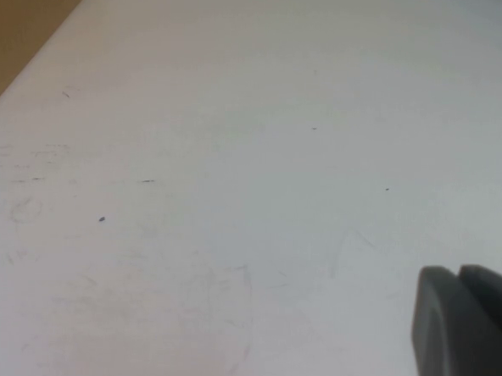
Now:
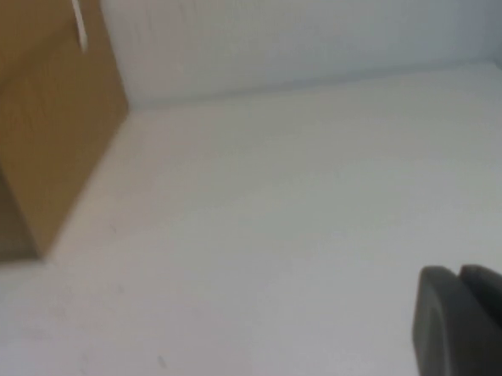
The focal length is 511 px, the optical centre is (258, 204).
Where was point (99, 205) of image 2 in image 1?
[53, 74]
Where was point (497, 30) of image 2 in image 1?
out of view
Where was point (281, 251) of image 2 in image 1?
[249, 145]
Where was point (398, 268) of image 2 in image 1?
[368, 174]
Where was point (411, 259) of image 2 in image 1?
[382, 166]
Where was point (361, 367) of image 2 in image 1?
[319, 264]
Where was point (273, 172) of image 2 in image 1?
[248, 63]
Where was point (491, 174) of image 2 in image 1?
[473, 91]
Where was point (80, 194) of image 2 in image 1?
[32, 59]
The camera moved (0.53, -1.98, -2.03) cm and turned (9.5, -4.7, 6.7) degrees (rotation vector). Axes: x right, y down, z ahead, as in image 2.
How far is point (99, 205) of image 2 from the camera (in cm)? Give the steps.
In image 1: (53, 74)
Lens distortion: small
Corrected for the turn = (53, 74) rotated by (-9.5, 4.7, -6.7) degrees = (96, 185)
Parallax in y = 185 - 205 = -20 px
Pixels from centre = 185 - 204 = -19 px
Depth = (focal length * move down - pixels from centre * move ahead) / parallax = (511 * (-1.98) - (-19) * (-2.03)) / (-20) = (-1011.78 - 38.57) / (-20) = -1050.35 / (-20) = 52.5 cm
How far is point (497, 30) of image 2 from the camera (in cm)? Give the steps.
In image 1: out of view, so can't triangulate
Depth ≈ 70.4 cm
